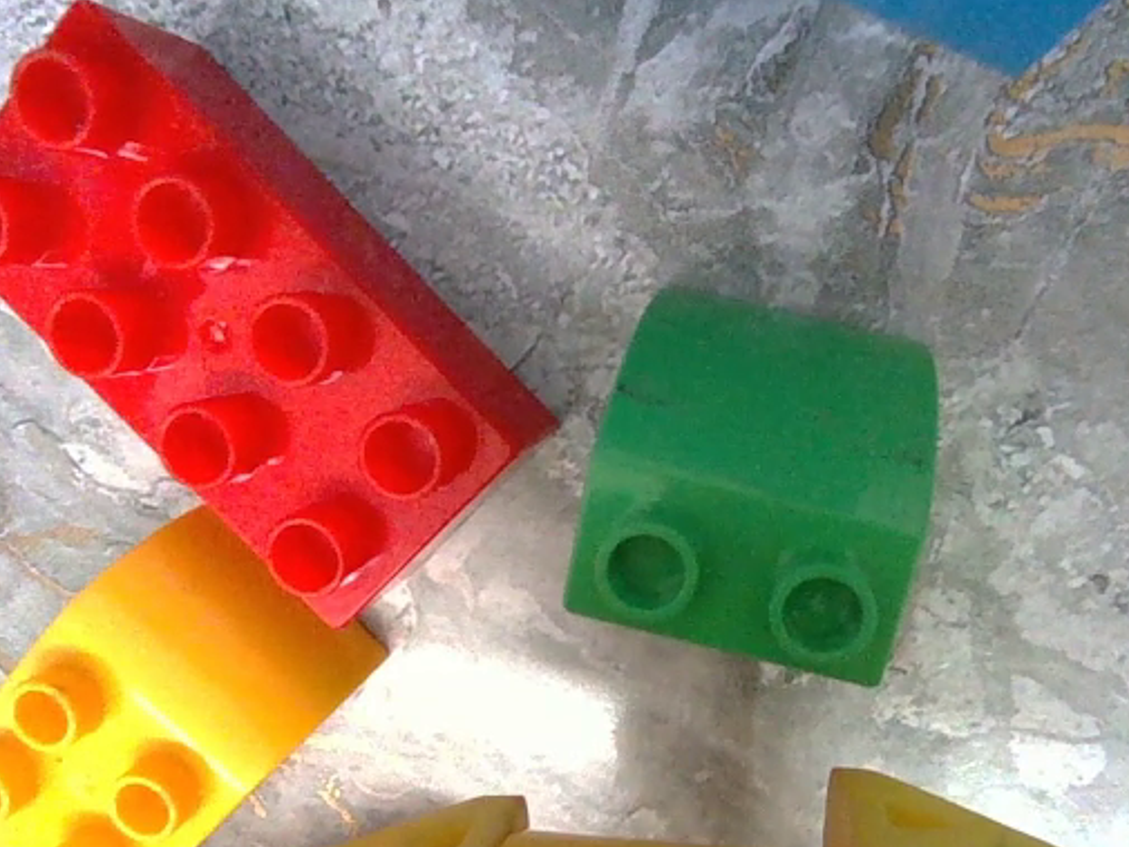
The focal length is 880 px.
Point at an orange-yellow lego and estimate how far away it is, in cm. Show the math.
Pixel: (184, 673)
Opposite edges: (57, 621), (239, 803)
Size in pixels = √((239 − 57)² + (803 − 621)²) = 257 px
Real size ≈ 3.1 cm
Distance from the camera = focal length × real size ÷ size in pixels = 880 × 3.1 ÷ 257 = 10.6 cm
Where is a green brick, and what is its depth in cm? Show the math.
Pixel: (765, 468)
Opposite edges: (598, 441), (925, 522)
Size in pixels = √((925 − 598)² + (522 − 441)²) = 337 px
Real size ≈ 3.1 cm
Distance from the camera = focal length × real size ÷ size in pixels = 880 × 3.1 ÷ 337 = 8.1 cm
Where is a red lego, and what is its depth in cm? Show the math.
Pixel: (144, 215)
Opposite edges: (11, 85), (449, 522)
Size in pixels = √((449 − 11)² + (522 − 85)²) = 619 px
Real size ≈ 6.0 cm
Distance from the camera = focal length × real size ÷ size in pixels = 880 × 6.0 ÷ 619 = 8.5 cm
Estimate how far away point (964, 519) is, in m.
0.106
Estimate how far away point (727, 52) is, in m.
0.097
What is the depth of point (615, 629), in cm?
11.6
